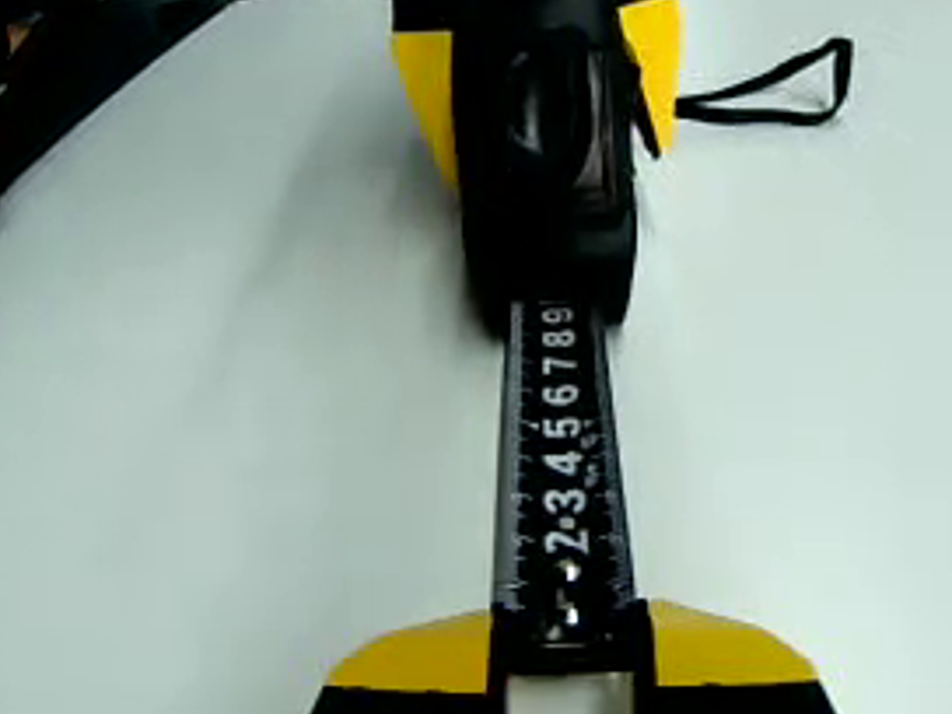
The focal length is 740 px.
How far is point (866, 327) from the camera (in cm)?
19.3
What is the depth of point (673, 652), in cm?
9.0
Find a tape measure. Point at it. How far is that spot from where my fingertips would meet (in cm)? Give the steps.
Where the fingertips would meet: at (603, 598), depth: about 12.5 cm
Tape measure: at (572, 621), depth: about 11.8 cm
Ahead = object depth - fingertip depth = 11.8 - 12.5 = -0.7 cm
Right of the fingertips: about -0.6 cm
Down from the fingertips: about 0.1 cm
Total distance = sqrt(ahead^2 + right^2 + down^2) = sqrt((-0.7)^2 + (-0.6)^2 + 0.1^2) = 0.9 cm
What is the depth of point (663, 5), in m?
0.220
